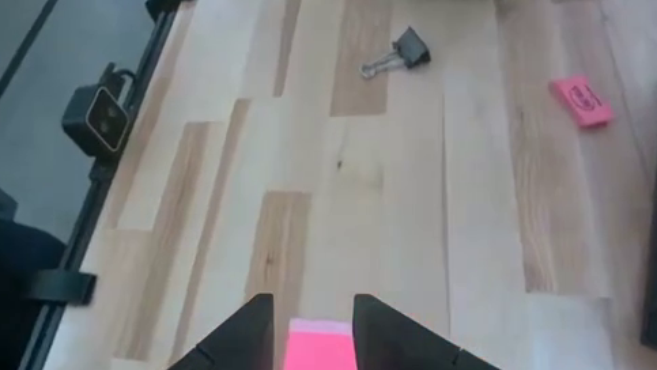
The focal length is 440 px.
Is the gripper going to be short of the pink eraser located at (589, 109) even after moving 50 cm in the direction it points?
Answer: No
What vertical jog, in the tool frame, puts the fingertips in line with the pink eraser located at (589, 109)? No need to be exact.
Answer: 3 cm up
Test item: indicate whether the pink eraser located at (589, 109) is located left or right of the gripper.
Answer: Right
